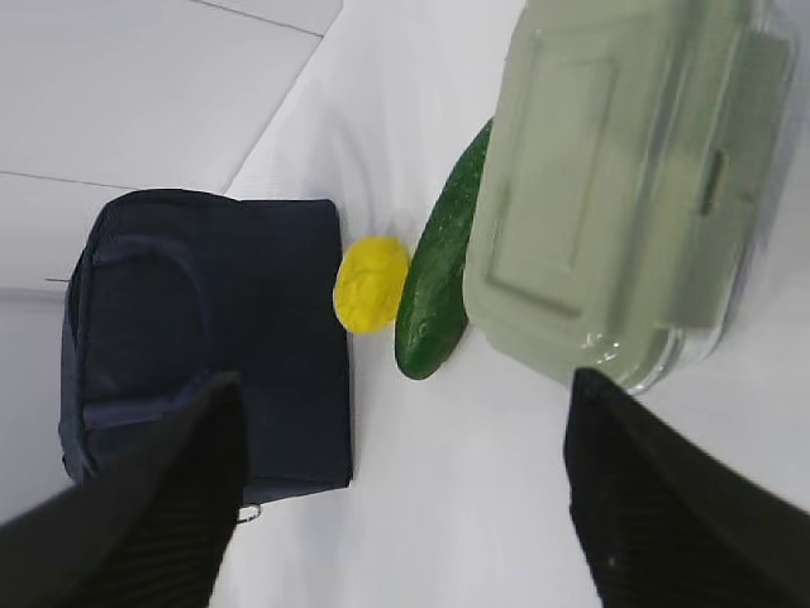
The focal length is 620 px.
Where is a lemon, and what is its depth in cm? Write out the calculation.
Position in the image: (370, 285)
Edges: (357, 333), (382, 236)
Span in pixels = √((382 - 357)² + (333 - 236)²) = 100 px
Actual span ≈ 6.7 cm
Distance from the camera = focal length · actual span / span in pixels = 620 · 6.7 / 100 = 41.5 cm
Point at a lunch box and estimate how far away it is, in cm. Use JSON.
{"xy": [608, 177], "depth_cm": 19.5}
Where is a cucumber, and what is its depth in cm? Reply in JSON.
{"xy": [437, 271], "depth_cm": 32.1}
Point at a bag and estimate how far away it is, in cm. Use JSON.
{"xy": [201, 331], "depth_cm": 39.2}
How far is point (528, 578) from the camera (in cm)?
29.6
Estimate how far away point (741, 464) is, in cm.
21.1
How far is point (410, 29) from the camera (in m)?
0.451
